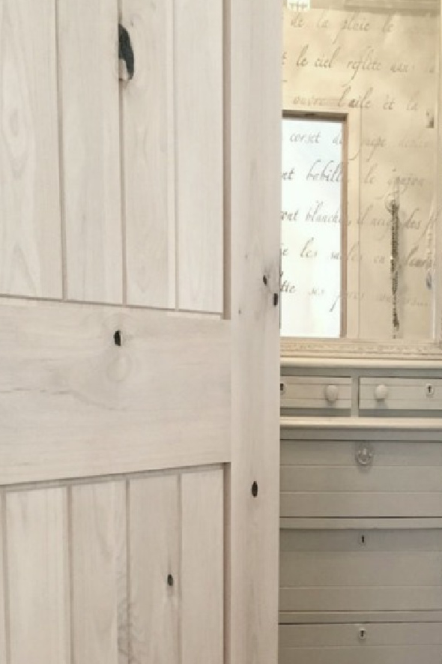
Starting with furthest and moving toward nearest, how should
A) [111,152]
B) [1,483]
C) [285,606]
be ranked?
[285,606] > [111,152] > [1,483]

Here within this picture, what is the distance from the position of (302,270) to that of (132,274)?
133 cm

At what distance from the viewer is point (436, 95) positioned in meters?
2.05

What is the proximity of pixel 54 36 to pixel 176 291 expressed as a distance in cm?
27

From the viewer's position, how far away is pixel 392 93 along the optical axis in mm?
2036

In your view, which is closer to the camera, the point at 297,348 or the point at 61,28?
the point at 61,28

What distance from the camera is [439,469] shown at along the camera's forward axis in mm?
1674

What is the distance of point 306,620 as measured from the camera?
1640 millimetres

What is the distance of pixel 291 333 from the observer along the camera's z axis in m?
2.00

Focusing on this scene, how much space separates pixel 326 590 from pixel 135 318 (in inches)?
47.2

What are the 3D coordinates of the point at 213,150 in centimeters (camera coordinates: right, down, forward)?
(-1, -21, 80)

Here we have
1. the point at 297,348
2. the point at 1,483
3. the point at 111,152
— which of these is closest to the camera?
the point at 1,483

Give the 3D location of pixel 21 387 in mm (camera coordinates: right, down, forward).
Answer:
(-181, 51, 611)

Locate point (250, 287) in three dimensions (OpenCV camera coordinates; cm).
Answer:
(4, -5, 82)

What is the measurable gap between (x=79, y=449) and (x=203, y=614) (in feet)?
0.89

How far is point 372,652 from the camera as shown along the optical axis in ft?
5.38

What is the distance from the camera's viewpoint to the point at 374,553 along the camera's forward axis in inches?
65.4

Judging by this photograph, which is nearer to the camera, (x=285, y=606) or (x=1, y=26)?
(x=1, y=26)

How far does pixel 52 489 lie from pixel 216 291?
30 cm

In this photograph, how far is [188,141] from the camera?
775mm

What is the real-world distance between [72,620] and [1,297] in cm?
32

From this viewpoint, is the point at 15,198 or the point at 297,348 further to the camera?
the point at 297,348

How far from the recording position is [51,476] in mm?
631
